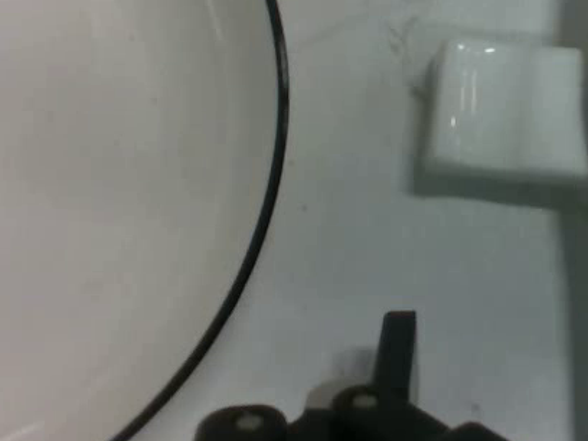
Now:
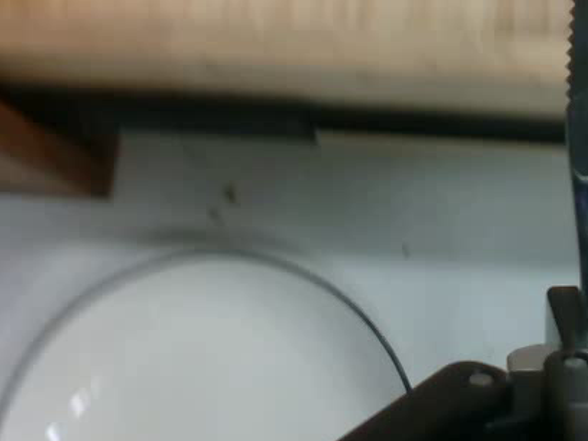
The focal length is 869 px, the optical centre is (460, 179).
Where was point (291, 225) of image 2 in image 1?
out of view
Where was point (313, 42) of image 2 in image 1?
out of view
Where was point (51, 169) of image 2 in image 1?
out of view
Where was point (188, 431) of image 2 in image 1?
out of view
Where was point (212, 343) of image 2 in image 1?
out of view
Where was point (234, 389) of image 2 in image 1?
out of view
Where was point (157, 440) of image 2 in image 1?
out of view
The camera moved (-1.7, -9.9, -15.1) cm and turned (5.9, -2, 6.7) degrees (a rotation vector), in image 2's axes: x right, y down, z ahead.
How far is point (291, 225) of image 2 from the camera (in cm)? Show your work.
Same point in image 1: out of view, so can't triangulate
Depth ≈ 39.2 cm
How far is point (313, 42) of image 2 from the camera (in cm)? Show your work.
Same point in image 1: out of view, so can't triangulate
Depth ≈ 29.4 cm
